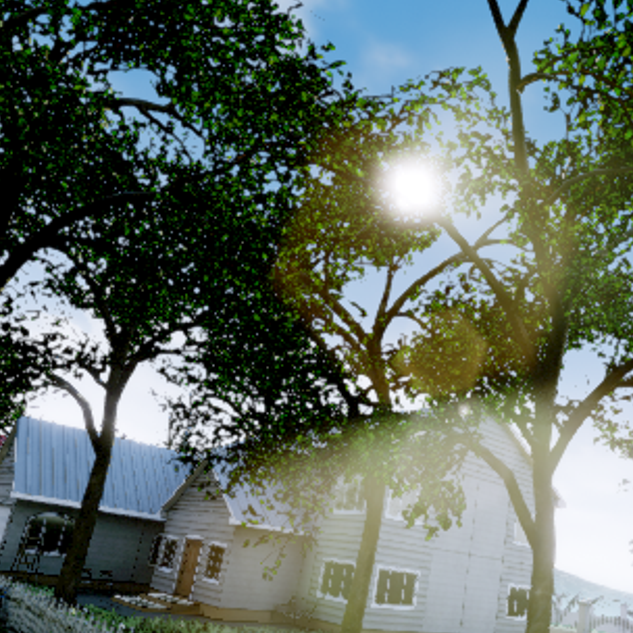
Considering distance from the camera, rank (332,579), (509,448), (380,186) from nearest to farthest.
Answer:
(380,186), (332,579), (509,448)

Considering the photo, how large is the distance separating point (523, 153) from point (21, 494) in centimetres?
2529

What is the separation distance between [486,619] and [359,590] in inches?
550

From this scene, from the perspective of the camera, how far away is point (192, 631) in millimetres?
17839

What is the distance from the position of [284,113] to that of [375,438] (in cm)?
616

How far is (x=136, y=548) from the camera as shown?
2987cm

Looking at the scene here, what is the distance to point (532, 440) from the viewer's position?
30.1ft

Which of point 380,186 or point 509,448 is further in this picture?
point 509,448

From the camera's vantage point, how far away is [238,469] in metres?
14.5

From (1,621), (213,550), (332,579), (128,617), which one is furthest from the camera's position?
(213,550)

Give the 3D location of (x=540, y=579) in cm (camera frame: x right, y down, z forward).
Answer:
(313, 369, 855)

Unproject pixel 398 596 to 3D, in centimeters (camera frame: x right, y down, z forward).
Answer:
(292, 987, 2227)

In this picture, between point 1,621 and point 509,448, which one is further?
point 509,448

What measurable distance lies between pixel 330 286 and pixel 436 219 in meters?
7.05

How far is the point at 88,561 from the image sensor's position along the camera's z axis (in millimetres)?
28809

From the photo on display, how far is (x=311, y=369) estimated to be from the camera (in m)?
12.6

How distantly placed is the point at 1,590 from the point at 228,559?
7.25 m

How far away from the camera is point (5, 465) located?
3183 centimetres

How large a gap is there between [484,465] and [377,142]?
18.3m

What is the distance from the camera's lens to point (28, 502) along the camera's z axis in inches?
1110

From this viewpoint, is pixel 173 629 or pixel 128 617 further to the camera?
pixel 128 617

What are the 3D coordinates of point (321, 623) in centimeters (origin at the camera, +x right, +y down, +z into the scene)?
(25, 1080, 2259)

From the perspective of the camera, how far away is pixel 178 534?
27246mm
